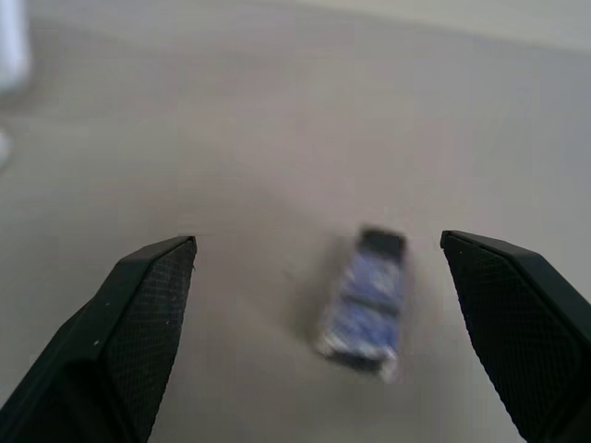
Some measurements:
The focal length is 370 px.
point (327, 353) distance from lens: 4.0 in
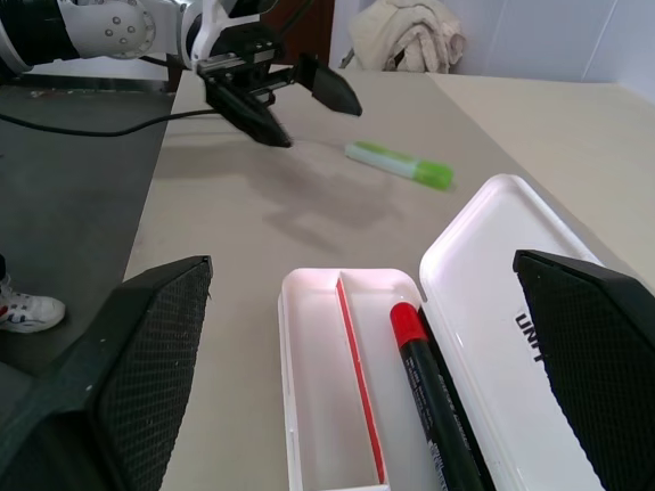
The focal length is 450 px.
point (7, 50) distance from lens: 13.0 in
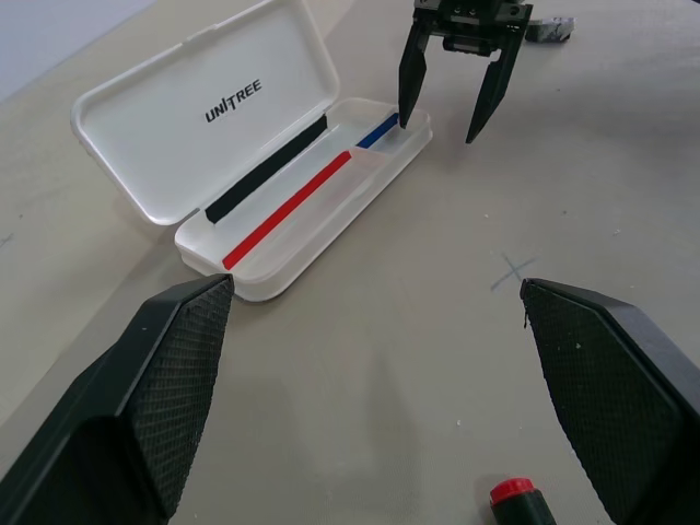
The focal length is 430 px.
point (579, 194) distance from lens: 9.9 in
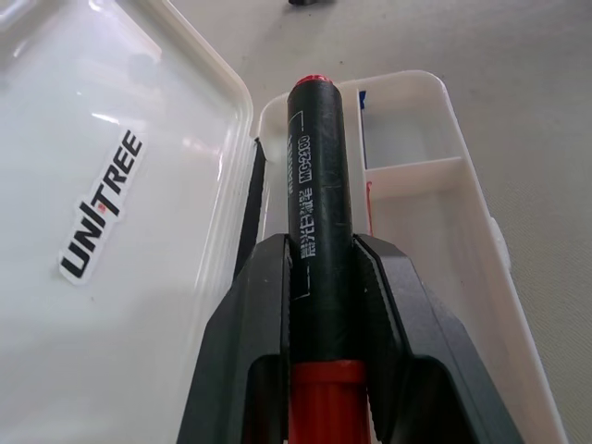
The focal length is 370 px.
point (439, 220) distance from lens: 5.6 in
